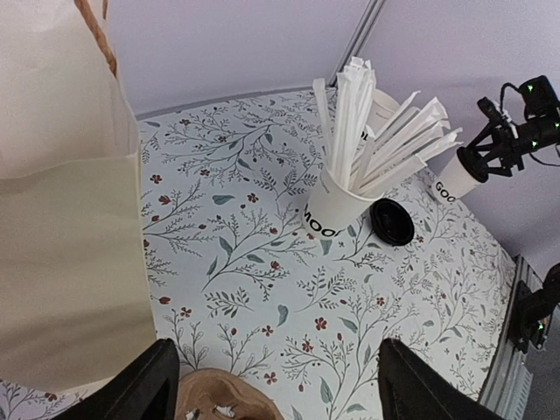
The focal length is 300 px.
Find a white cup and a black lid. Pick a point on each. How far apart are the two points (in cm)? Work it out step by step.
White cup: at (333, 207), depth ≈ 36.7 cm
Black lid: at (394, 227), depth ≈ 49.1 cm
Gap across the image ≈ 13.7 cm
Depth gap = 49.1 - 36.7 = 12.4 cm
Straight-line distance = sqrt(gap across the image^2 + depth gap^2) = sqrt(13.7^2 + 12.4^2) = 18.5 cm
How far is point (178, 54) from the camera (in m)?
0.45
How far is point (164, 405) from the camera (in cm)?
7.8
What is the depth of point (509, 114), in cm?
53.7
